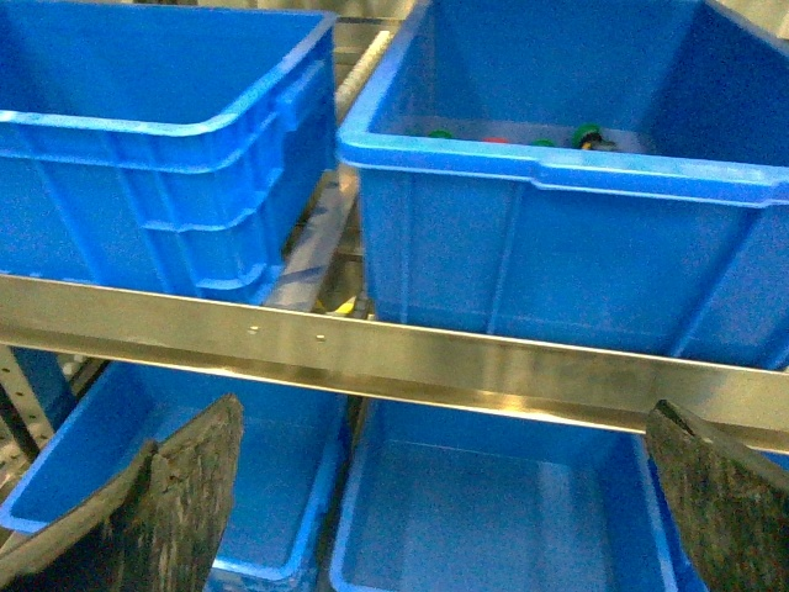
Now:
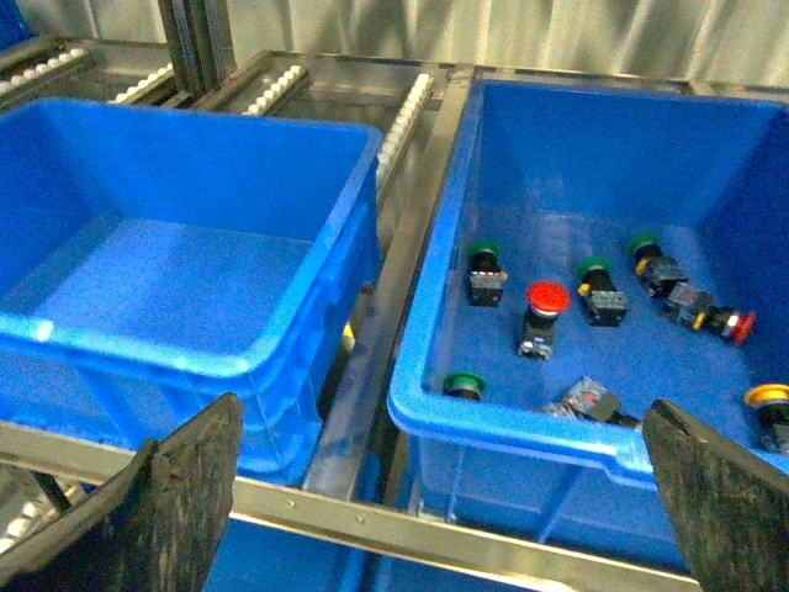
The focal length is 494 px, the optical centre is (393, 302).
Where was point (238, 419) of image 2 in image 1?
on the gripper
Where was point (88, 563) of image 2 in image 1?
on the gripper
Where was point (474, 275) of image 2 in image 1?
hidden
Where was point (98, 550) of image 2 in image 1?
on the gripper
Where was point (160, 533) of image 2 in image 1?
on the gripper
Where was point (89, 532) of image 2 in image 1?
on the gripper
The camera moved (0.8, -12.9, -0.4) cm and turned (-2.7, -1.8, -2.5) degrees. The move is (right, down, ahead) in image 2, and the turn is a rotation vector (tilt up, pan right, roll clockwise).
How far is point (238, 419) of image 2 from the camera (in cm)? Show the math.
Same point in image 1: it moves with the camera, so can't triangulate
Estimated depth ≈ 9.9 cm
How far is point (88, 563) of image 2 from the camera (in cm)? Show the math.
Same point in image 1: it moves with the camera, so can't triangulate
Estimated depth ≈ 5.9 cm
